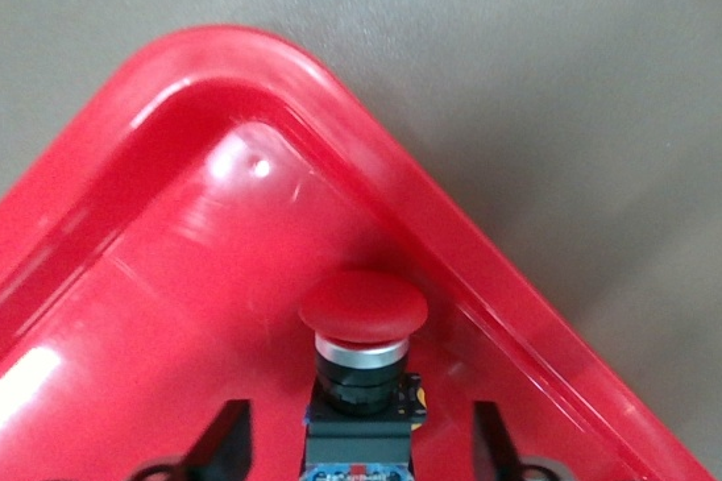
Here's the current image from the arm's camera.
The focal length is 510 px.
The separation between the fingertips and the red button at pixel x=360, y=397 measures 1.9 centimeters.
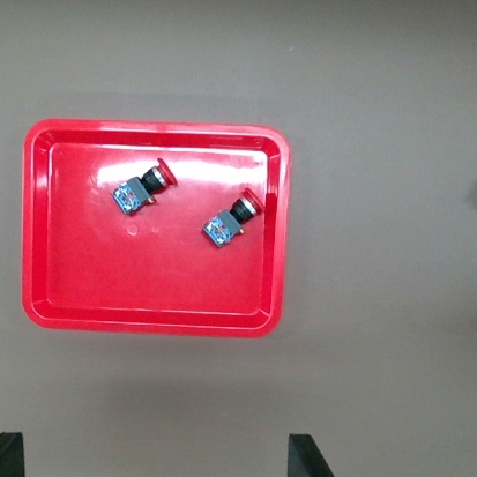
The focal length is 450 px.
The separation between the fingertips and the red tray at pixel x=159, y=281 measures 43.2 centimeters.
